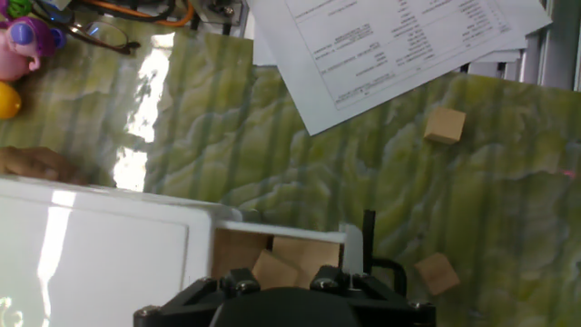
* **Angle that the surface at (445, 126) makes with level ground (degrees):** 5
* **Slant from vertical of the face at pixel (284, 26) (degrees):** 90
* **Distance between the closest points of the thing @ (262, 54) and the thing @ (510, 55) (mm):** 222
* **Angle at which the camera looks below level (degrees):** 82
